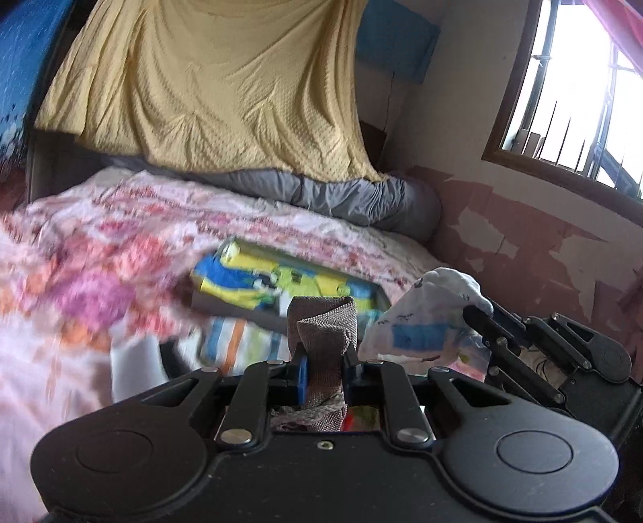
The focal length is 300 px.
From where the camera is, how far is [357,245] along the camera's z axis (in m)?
1.035

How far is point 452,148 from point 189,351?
162.2 centimetres

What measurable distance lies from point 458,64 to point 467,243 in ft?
3.951

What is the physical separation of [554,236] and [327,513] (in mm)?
1241

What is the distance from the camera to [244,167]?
1086 mm

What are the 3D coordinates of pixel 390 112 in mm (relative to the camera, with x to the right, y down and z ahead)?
(453, -1162, 1839)

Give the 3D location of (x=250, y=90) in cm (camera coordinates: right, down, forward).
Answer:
(-34.9, -87.5, 117.4)

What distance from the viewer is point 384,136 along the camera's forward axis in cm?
190.5

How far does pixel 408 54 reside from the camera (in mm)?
1602

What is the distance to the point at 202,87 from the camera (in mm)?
1039

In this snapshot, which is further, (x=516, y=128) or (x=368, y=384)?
(x=516, y=128)

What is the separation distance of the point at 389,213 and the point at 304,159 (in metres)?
0.475

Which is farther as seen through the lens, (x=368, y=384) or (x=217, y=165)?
(x=217, y=165)

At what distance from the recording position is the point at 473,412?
0.215 feet

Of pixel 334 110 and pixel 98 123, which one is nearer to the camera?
pixel 98 123

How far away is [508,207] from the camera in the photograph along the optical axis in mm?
1104

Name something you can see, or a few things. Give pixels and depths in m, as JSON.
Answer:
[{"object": "floral bedspread", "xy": [121, 250], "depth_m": 0.423}]

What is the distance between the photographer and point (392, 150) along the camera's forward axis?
1.895 m
